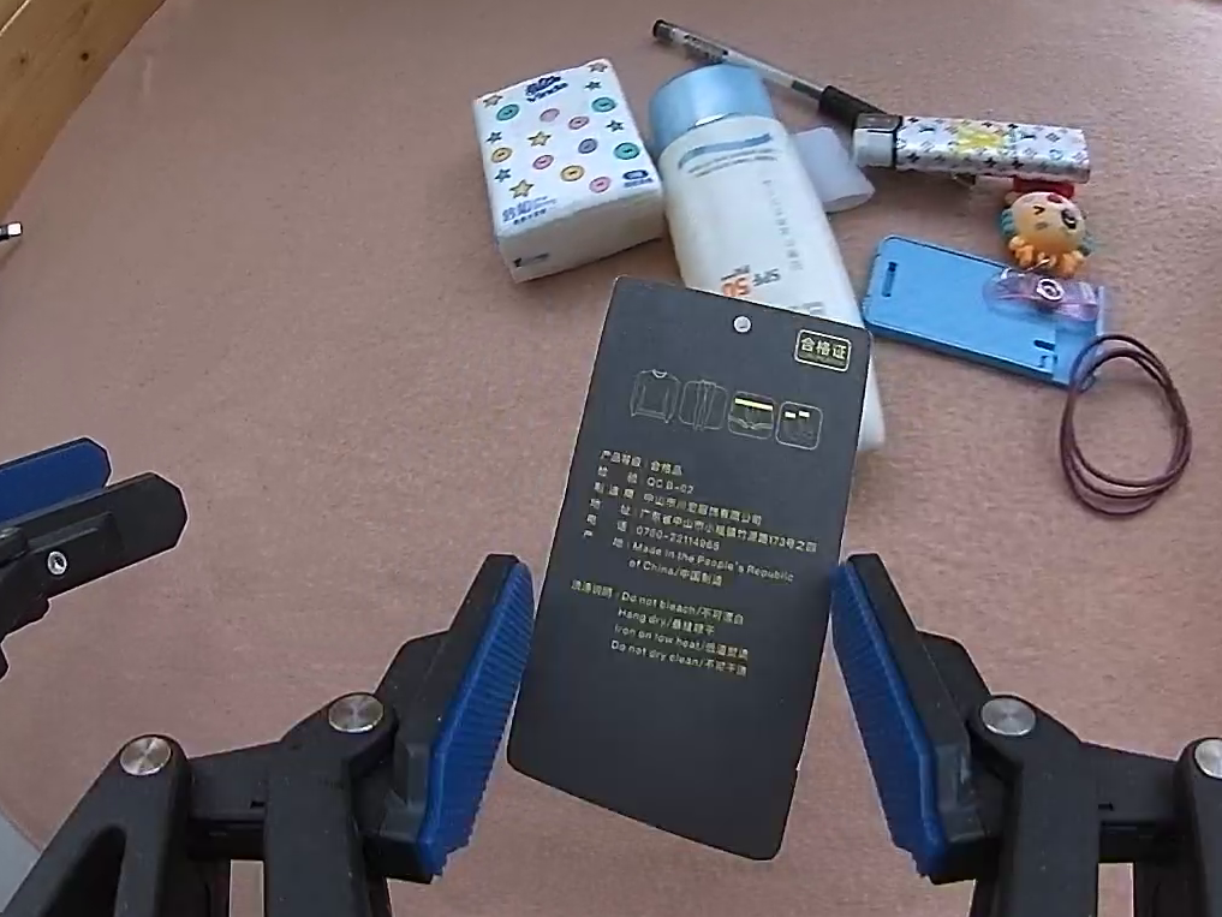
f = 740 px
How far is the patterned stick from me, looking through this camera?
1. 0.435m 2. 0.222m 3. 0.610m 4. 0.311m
2
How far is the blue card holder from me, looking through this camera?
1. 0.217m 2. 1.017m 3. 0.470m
1
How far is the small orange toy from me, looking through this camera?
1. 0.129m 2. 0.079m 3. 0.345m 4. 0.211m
4
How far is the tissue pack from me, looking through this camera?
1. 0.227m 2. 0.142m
1
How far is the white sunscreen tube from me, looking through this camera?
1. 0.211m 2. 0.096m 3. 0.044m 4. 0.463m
1
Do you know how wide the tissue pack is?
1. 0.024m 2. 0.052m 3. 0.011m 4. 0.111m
2
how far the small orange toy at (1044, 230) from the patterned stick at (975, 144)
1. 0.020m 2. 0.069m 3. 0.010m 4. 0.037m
4
